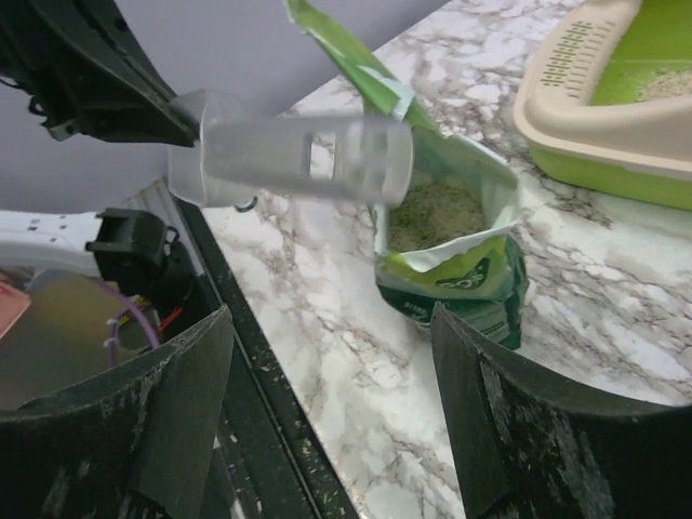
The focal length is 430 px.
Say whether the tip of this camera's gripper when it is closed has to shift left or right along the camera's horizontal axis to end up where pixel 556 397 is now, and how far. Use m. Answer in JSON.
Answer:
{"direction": "right", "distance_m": 0.042}

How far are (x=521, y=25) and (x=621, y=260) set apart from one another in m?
0.474

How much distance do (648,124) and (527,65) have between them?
31.9cm

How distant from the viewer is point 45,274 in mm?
736

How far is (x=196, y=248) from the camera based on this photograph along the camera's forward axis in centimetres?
64.9

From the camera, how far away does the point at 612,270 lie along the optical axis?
1.385 feet

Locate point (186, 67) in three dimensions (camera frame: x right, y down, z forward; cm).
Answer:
(-26.5, -31.7, 68.8)

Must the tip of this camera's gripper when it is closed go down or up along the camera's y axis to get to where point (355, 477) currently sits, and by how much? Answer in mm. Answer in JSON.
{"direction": "down", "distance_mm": 181}

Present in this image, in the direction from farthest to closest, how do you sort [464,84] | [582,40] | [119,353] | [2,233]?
1. [464,84]
2. [119,353]
3. [582,40]
4. [2,233]

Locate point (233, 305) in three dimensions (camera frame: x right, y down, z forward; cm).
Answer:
(-15.3, 5.8, 56.2)

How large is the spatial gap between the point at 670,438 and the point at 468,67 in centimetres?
73.5

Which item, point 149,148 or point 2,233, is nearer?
point 2,233

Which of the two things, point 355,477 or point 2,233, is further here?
point 2,233

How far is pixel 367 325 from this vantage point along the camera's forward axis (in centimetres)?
47.9

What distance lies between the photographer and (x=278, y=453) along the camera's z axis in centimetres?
43.1

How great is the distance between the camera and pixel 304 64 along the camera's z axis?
0.782m

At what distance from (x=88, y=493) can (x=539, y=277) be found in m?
0.448

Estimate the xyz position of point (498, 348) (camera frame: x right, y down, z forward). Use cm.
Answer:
(3.7, 2.1, 10.5)

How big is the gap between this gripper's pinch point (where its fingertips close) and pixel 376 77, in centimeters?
15.8

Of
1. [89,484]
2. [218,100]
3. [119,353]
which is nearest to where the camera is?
[89,484]

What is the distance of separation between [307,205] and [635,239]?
0.405 meters

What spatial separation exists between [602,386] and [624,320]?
6.9 cm

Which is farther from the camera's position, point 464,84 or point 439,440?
point 464,84

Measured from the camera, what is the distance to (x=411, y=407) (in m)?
0.413

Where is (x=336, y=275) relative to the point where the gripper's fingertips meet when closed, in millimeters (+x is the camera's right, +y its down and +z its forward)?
(-9, -3, 383)

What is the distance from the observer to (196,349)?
110mm

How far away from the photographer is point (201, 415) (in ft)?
0.371
